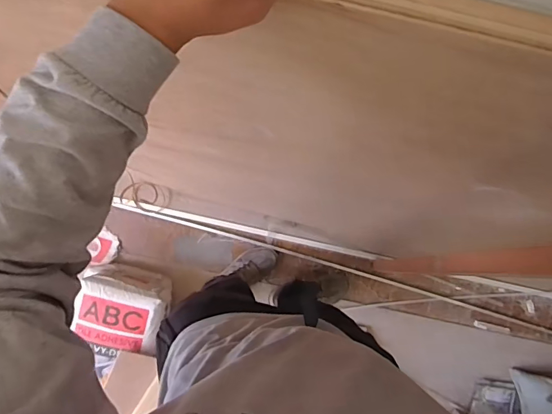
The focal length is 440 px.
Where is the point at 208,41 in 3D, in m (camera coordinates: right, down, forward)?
(-0.069, -0.172, 0.455)

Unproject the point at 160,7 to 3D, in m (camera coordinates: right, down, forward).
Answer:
(-0.078, -0.137, 0.302)

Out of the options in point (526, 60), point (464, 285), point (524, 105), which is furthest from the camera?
point (464, 285)

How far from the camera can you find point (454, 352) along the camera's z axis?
1.510 metres

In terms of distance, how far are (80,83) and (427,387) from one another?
157.9 cm

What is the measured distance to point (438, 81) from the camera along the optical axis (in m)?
0.424

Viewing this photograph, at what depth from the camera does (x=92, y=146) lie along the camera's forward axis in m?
0.314

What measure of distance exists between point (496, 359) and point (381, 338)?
41.6 centimetres

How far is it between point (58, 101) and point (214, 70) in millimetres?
234

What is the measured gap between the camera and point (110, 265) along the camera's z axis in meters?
1.430

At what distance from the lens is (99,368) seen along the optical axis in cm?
129.5

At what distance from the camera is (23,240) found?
0.995ft

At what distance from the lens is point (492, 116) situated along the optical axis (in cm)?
46.0

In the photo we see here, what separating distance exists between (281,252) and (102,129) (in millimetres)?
1227

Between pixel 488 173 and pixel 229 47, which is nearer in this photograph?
pixel 229 47

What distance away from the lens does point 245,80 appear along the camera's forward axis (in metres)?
0.511

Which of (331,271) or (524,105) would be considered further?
(331,271)

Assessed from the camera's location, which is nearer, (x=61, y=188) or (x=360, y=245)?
(x=61, y=188)

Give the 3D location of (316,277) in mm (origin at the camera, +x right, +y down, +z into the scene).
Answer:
(143, 241, 1489)

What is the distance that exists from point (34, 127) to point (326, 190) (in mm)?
1221

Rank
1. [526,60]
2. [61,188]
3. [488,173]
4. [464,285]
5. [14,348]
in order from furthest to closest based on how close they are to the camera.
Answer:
1. [464,285]
2. [488,173]
3. [526,60]
4. [61,188]
5. [14,348]

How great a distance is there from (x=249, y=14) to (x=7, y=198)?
0.206 meters

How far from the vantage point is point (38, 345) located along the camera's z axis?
0.281 m
